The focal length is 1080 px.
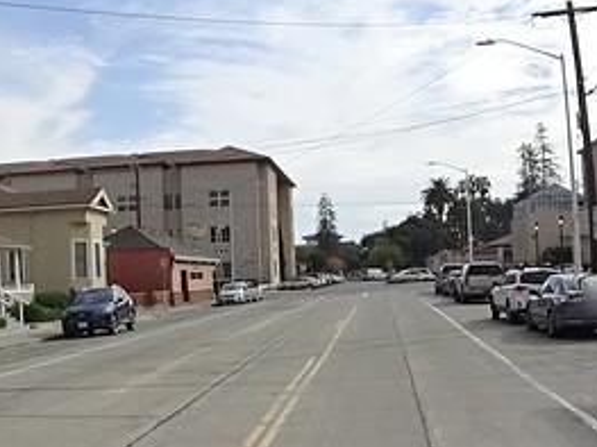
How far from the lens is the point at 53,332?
39355 mm

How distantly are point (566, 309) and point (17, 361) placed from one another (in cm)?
1274

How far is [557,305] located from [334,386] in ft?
31.4

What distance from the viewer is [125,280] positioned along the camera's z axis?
72.3m

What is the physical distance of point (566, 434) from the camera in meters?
11.0

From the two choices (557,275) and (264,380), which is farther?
(557,275)

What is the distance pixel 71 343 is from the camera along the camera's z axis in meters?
32.5

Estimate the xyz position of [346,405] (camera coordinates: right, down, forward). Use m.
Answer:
(0.62, 2.36, 13.95)

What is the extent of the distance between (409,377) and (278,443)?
6.55m

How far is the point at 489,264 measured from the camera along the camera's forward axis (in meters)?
50.3

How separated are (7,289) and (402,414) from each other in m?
39.7

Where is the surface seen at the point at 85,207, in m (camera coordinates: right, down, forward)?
(-11.61, -0.85, 58.79)

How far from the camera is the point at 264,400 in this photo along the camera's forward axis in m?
14.7

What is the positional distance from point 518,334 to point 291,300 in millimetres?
43533

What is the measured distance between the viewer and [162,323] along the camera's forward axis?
44711mm

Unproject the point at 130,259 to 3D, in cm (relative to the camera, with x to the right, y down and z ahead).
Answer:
(-1127, 245, 7248)

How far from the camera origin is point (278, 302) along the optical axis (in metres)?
65.8

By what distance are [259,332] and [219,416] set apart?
18937mm

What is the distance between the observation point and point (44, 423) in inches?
520
